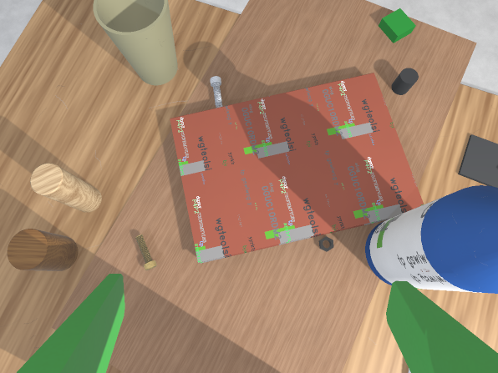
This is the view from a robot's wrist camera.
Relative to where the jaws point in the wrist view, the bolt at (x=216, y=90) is 1.6cm up.
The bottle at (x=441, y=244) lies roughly 18.1cm from the fingertips.
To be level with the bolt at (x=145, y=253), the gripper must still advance 24.6cm.
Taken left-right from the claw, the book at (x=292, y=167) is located 5.8cm right.
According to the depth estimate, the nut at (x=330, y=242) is 37.0cm from the camera.
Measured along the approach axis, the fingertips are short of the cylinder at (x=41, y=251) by 20.6cm.
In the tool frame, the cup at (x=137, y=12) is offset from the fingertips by 10.0cm left, 9.7cm up and 33.8cm forward.
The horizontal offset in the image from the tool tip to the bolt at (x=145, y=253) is 8.9cm left.
